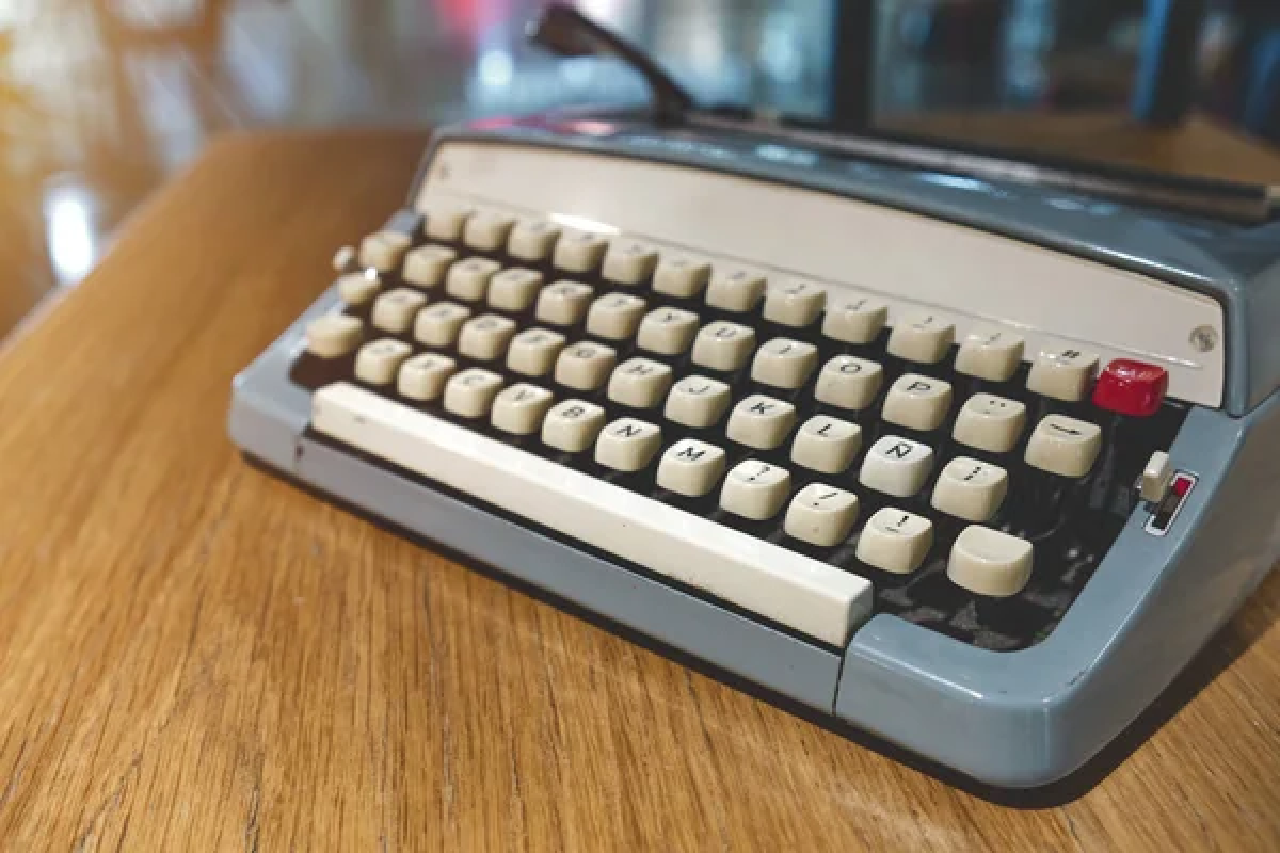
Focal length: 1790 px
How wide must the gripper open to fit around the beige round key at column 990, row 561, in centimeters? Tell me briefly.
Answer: That'd be about 1.3cm.
